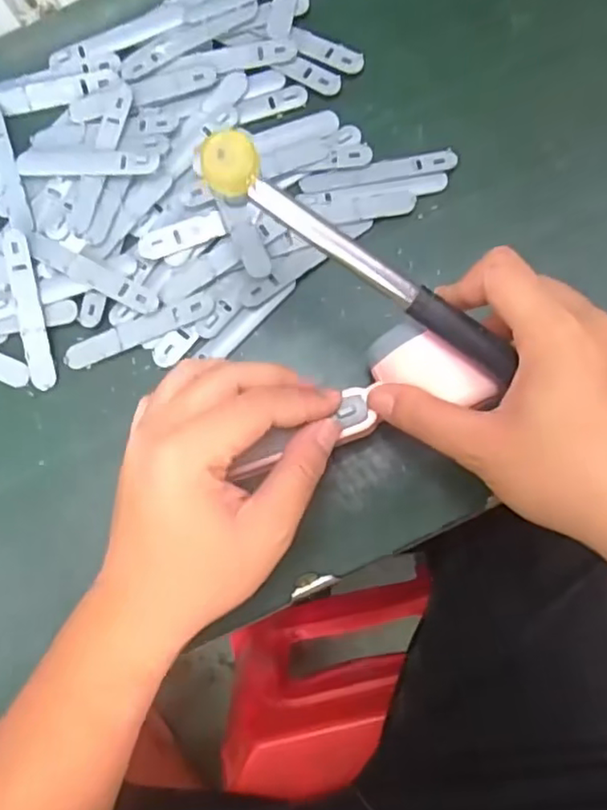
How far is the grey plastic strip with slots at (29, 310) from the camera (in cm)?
38.2
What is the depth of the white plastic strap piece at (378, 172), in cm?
38.8
